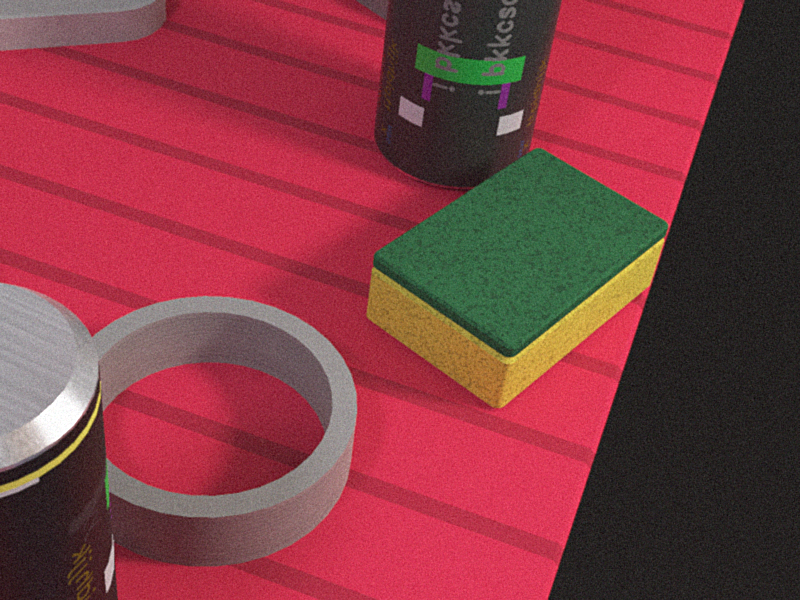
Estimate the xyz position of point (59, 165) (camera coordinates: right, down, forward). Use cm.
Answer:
(-13.5, -5.3, 50.8)

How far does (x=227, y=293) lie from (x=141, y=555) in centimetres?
11.6

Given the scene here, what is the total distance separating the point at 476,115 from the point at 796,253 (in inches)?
60.12

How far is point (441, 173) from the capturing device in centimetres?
51.3

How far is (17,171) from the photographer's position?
50.3 centimetres

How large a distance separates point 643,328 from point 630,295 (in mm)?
1304

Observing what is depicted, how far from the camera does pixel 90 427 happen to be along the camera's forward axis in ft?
0.838

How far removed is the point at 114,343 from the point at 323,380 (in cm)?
6.8

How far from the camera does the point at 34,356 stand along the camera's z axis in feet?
0.829

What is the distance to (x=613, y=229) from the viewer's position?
465mm

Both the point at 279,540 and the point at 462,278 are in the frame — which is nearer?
the point at 279,540

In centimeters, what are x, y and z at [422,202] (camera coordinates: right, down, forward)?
(0.9, -3.9, 51.5)

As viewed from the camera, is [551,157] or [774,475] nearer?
[551,157]

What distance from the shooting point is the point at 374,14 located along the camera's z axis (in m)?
0.616

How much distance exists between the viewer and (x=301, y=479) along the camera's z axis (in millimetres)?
377

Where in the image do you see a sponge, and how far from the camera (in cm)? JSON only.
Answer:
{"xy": [514, 274], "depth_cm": 44.1}

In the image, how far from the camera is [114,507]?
14.57 inches
